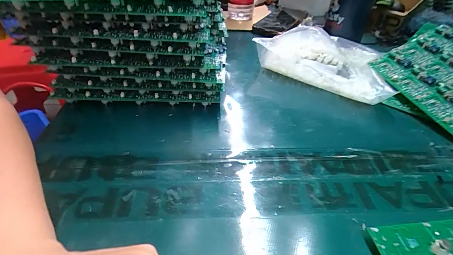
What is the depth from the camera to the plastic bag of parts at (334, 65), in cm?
46.4
